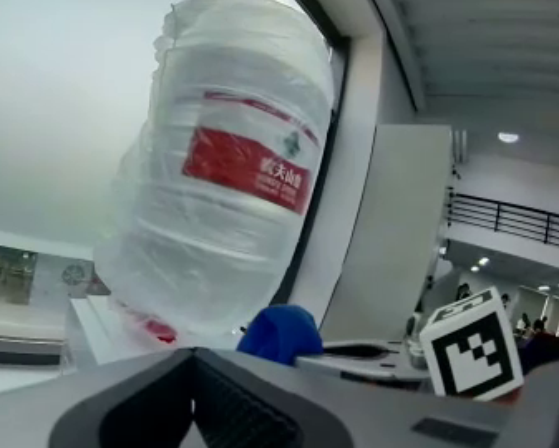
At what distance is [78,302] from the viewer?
0.296 meters

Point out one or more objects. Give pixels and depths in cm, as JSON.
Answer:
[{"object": "bottle", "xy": [228, 170], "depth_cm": 24.8}, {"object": "cloth", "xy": [281, 332], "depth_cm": 24.2}]

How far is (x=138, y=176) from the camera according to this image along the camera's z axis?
24.4cm

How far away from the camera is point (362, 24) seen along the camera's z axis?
1523 millimetres

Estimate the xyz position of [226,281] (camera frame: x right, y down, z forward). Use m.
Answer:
(-0.055, 0.062, 0.260)

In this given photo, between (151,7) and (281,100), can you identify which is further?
(151,7)

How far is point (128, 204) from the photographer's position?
24.1 cm

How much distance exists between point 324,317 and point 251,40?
4.458 ft

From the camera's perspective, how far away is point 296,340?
0.238 metres

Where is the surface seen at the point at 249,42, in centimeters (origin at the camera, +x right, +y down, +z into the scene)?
(-2.1, -20.1, 24.6)

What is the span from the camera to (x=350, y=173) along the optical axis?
1495 mm

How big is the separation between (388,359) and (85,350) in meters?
0.335

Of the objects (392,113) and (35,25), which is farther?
(392,113)

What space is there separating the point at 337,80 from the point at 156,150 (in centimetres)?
174.5

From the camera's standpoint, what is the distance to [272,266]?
30.6 centimetres

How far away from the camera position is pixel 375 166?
1.424 metres

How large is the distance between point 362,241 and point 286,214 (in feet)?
3.824
